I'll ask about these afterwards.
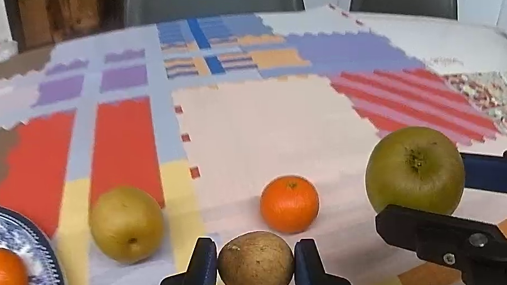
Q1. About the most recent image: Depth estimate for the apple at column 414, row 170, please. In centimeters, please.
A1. The apple at column 414, row 170 lies at roughly 13.8 cm from the camera.

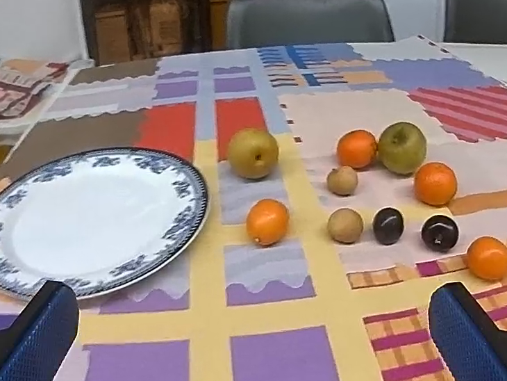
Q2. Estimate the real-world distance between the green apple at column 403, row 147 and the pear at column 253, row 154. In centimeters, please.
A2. The vector from the green apple at column 403, row 147 to the pear at column 253, row 154 has a length of 14.1 cm.

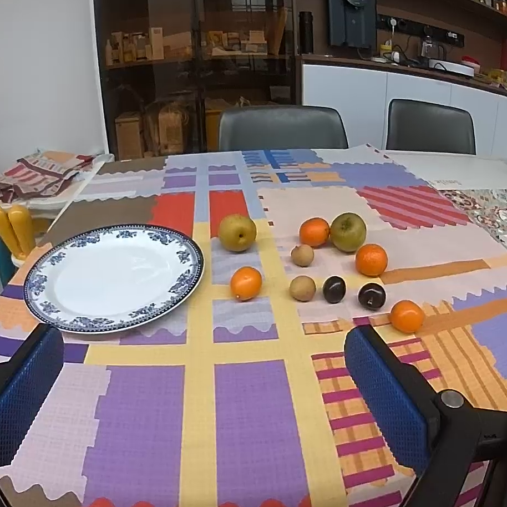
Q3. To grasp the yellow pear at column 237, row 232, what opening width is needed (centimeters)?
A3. In reality, the yellow pear at column 237, row 232 is 4.9 cm wide.

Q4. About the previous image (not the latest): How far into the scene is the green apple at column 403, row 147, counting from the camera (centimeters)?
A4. The distance between the lens and the green apple at column 403, row 147 is 38.5 cm.

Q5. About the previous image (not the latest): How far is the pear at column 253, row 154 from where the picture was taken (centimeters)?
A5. The scene depth at the pear at column 253, row 154 is 39.1 cm.

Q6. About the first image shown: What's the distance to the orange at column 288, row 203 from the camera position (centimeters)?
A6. Seen from the camera, the orange at column 288, row 203 lies at a depth of 22.3 cm.

